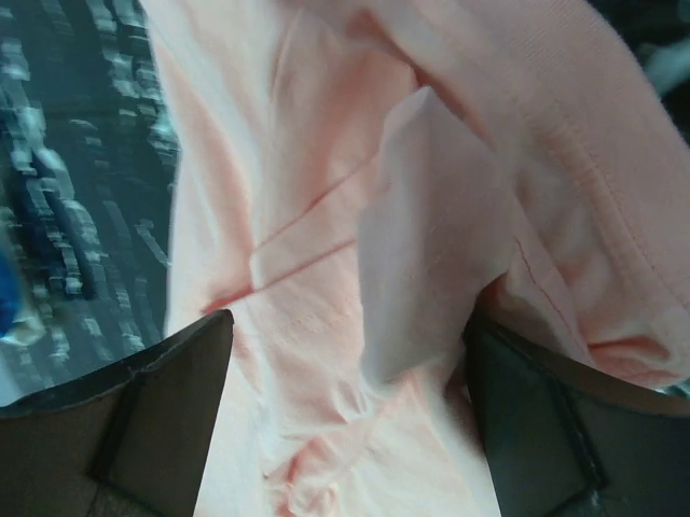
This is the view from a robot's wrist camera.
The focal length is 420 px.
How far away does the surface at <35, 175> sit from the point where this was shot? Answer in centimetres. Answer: 30.7 cm.
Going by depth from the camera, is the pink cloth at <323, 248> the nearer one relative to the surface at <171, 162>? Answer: Yes.
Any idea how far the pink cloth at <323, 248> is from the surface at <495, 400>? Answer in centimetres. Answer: 7.5 cm.
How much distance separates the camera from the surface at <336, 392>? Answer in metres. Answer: 0.163 m.
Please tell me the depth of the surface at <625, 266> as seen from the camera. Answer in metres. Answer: 0.111 m.
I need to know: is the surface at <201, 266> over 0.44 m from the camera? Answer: No.
